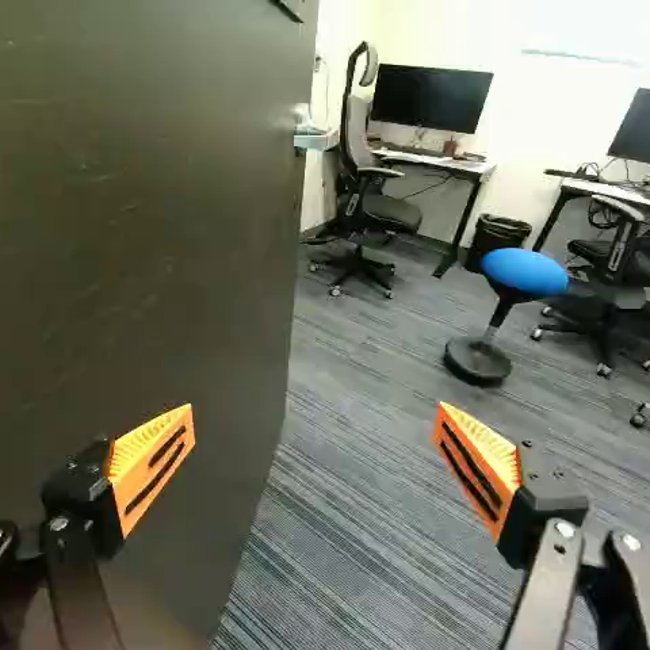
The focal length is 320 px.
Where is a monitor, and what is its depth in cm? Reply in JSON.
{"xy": [434, 98], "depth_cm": 226.5}
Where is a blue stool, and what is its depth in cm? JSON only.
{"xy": [520, 274], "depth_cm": 124.0}
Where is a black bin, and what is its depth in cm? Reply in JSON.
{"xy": [497, 233], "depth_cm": 240.5}
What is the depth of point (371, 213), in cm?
186.6
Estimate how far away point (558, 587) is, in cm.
8.5
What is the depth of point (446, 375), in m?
1.59
